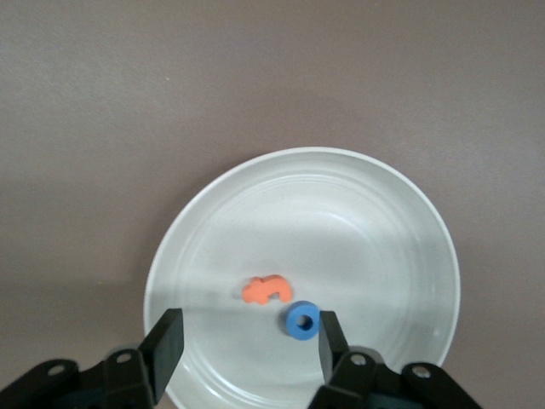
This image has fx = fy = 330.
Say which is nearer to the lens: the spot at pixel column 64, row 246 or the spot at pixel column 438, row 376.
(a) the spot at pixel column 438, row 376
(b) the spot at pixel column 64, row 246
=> (a)
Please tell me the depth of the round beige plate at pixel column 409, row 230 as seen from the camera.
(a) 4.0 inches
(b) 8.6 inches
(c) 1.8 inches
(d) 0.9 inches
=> (b)
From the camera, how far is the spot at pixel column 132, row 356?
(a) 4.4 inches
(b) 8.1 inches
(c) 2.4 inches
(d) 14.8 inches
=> (a)
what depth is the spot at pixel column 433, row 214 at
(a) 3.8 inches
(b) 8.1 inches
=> (b)
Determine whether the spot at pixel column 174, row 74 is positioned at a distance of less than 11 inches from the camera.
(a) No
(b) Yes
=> (b)
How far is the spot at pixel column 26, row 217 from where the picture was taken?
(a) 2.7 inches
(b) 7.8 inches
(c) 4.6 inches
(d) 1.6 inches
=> (b)
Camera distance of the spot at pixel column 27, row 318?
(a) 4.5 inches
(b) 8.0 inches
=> (b)
